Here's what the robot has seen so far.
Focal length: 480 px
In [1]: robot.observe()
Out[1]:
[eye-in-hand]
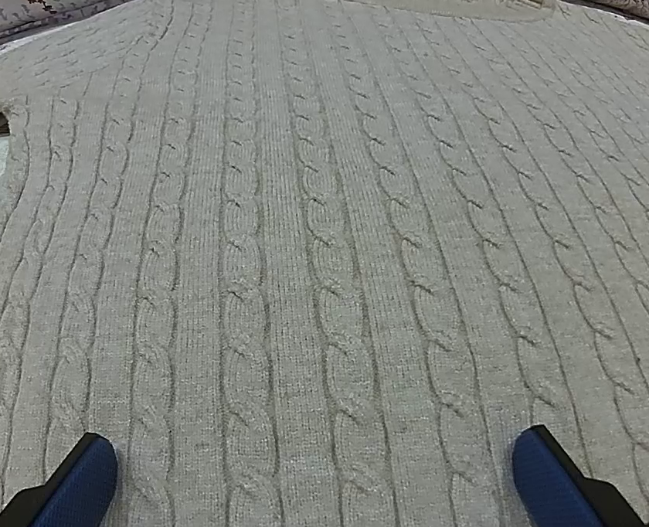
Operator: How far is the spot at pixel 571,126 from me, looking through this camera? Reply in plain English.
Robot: About 206 mm.
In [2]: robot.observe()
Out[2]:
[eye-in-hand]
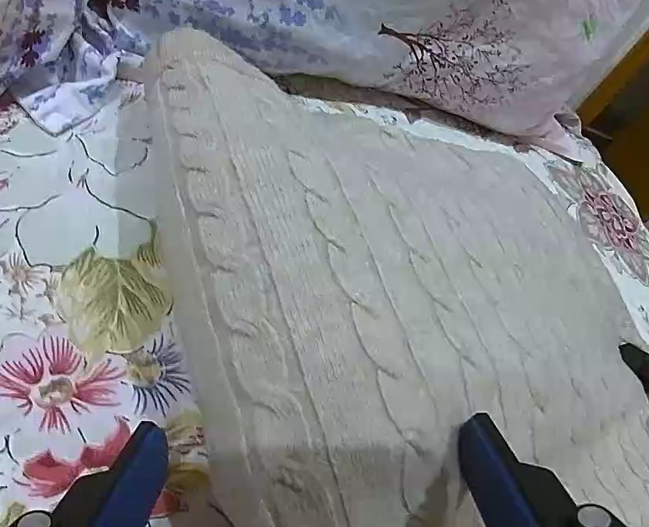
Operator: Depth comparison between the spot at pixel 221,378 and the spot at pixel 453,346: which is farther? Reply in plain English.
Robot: My answer is the spot at pixel 453,346.
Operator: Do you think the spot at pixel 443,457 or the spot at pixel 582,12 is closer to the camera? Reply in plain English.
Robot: The spot at pixel 443,457 sits closer.
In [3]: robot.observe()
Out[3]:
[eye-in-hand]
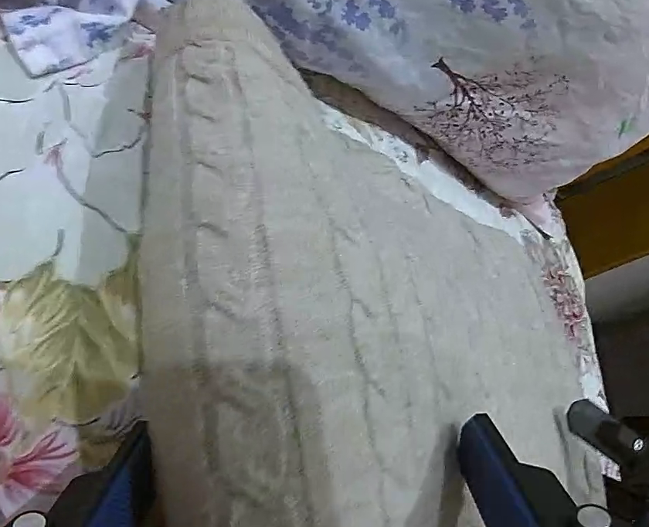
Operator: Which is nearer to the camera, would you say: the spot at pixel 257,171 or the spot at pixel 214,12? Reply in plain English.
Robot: Should be the spot at pixel 257,171.
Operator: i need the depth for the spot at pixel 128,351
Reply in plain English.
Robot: About 120 mm from the camera.
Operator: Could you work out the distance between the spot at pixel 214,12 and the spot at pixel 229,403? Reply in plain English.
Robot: ~123 mm
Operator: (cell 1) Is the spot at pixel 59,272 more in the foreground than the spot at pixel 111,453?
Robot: no
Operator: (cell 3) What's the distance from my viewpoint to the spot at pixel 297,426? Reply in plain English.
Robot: Somewhere near 93 mm.
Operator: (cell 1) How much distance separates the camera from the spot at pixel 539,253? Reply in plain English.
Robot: Its depth is about 152 mm.
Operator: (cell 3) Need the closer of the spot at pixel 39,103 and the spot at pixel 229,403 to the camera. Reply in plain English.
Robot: The spot at pixel 229,403 is in front.
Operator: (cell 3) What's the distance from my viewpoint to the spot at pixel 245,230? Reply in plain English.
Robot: 110 mm, roughly.
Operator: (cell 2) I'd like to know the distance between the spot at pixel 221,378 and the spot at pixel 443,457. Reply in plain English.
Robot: About 61 mm, straight-line.
